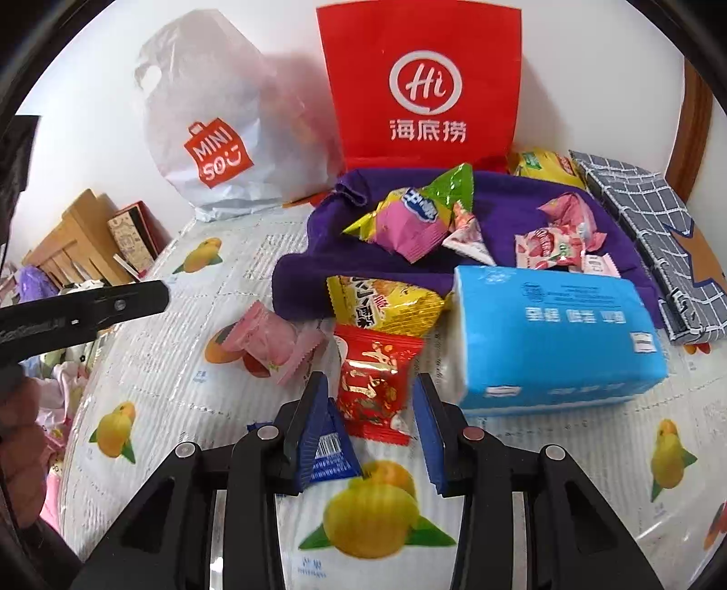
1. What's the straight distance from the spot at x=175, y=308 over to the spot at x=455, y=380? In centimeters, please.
About 28.9 cm.
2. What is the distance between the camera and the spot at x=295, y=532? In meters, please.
About 0.122 m.
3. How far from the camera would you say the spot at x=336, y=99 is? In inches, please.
About 10.6 in.
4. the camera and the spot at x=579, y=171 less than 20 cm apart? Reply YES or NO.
NO.
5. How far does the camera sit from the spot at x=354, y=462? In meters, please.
About 0.145 m.
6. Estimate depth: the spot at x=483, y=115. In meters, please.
About 0.256 m.
